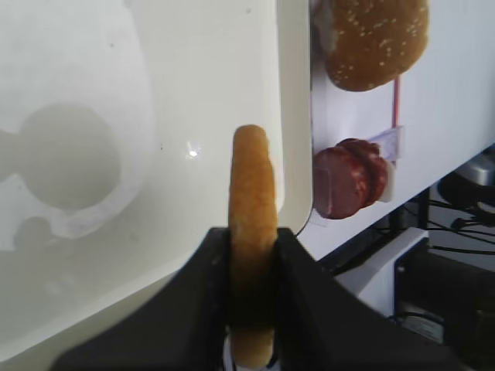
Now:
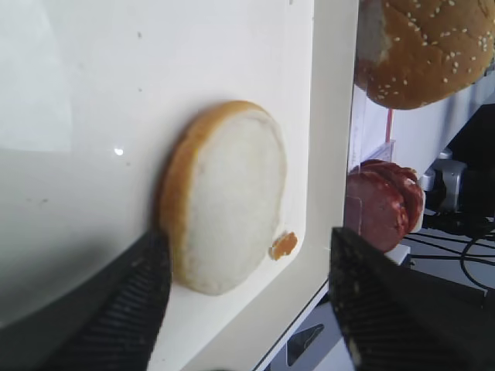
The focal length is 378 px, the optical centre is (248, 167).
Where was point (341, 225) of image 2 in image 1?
[311, 192]
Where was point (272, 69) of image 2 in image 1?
[231, 62]
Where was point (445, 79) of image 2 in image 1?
[382, 63]
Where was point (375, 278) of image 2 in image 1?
on the gripper
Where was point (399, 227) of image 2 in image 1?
[358, 193]
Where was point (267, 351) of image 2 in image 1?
hidden
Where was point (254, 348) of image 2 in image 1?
hidden
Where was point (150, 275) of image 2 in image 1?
on the gripper
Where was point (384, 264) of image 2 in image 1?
on the gripper
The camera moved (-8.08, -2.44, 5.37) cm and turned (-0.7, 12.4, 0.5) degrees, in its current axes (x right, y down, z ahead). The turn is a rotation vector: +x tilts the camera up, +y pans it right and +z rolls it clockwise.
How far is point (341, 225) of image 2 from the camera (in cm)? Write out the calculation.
Match in image 1: (311, 192)
Lens distortion: small
Without the rotation = (311, 192) rotated by (0.7, -12.4, -0.5) degrees = (229, 187)
Parallax in x = 229 − 341 = -112 px
Pixels from centre = 229 − 248 = -19 px
Depth = (focal length × move right − pixels from centre × move ahead) ÷ parallax = (378 × (-8.08) − (-19) × 5.37) ÷ (-112) = (-3054.24 − (-102.03)) ÷ (-112) = -2952.21 ÷ (-112) = 26.4 cm
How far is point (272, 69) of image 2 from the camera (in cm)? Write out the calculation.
Match in image 1: (231, 62)
Lens distortion: small
Without the rotation = (231, 62) rotated by (0.7, -12.4, -0.5) degrees = (146, 54)
Parallax in x = 146 − 272 = -126 px
Pixels from centre = 146 − 248 = -102 px
Depth = (focal length × move right − pixels from centre × move ahead) ÷ parallax = (378 × (-8.08) − (-102) × 5.37) ÷ (-126) = (-3054.24 − (-547.74)) ÷ (-126) = -2506.5 ÷ (-126) = 19.9 cm
